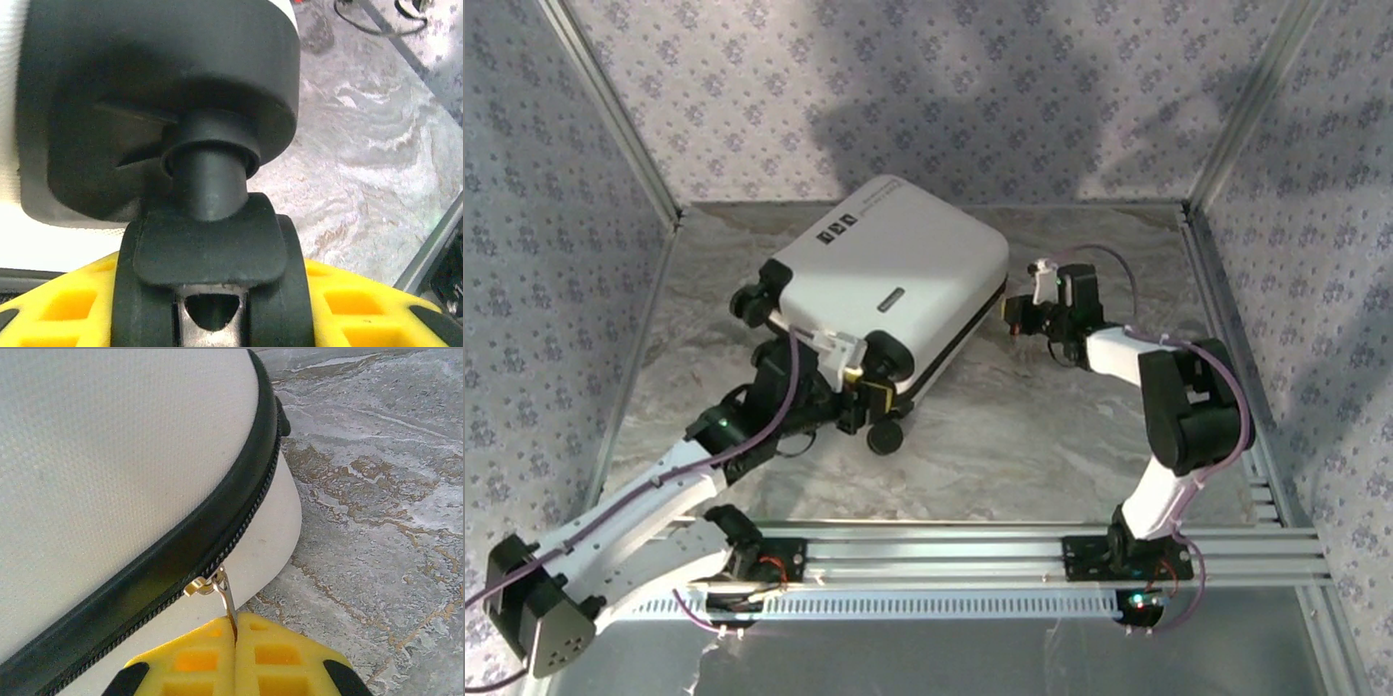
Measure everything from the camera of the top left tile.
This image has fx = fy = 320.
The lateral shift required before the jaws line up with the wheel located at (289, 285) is 1.6 centimetres right.
